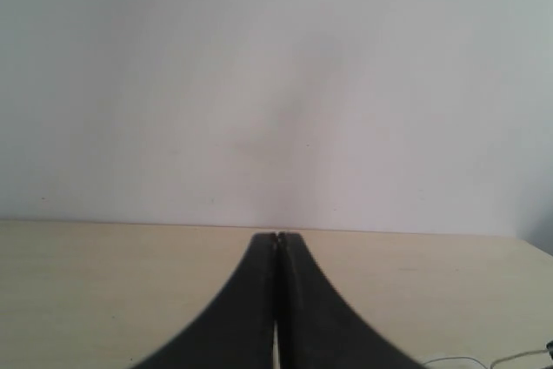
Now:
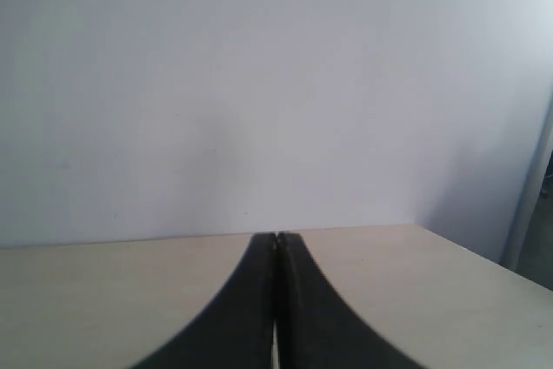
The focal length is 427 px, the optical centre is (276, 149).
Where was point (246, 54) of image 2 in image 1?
[346, 48]
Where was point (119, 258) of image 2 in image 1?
[214, 241]
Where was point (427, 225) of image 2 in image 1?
[530, 240]
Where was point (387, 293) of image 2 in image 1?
[485, 309]
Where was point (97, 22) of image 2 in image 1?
[209, 15]
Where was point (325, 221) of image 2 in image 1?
[416, 225]
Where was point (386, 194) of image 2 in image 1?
[486, 202]
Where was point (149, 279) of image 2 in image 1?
hidden
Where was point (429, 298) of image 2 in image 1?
[534, 319]
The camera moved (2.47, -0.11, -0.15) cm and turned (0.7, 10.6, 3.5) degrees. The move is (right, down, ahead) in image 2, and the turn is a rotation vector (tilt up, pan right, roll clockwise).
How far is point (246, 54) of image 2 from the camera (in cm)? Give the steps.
Same point in image 1: (346, 48)
Lens distortion: small
Corrected for the turn = (346, 48) rotated by (-0.7, -10.6, -3.5) degrees = (260, 53)
Parallax in x = 260 − 246 = 14 px
Pixels from centre = 260 − 276 = -16 px
Depth = (focal length × move right − pixels from centre × move ahead) / parallax = (427 × 2.47 − (-16) × (-0.15)) / 14 = (1054.69 − 2.4) / 14 = 1052.29 / 14 = 75.2 cm
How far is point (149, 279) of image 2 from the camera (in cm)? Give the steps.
Same point in image 1: hidden, so can't triangulate
Estimated depth ≈ 60.5 cm
